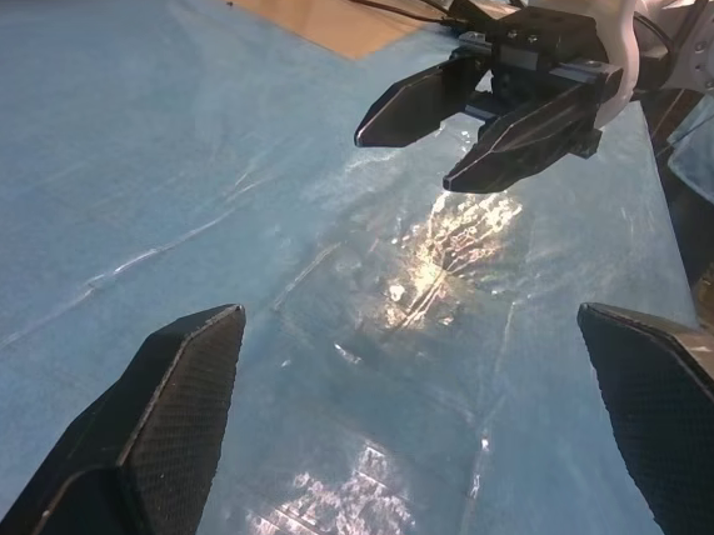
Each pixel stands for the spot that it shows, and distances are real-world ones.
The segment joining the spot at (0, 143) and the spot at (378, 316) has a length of twenty-four centimetres.
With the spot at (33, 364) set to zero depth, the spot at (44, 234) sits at five centimetres.
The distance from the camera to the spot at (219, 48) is forty-eight centimetres.
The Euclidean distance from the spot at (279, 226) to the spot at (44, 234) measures twelve centimetres.
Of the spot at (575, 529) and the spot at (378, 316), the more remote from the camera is the spot at (378, 316).
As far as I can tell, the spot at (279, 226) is thirty centimetres from the camera.
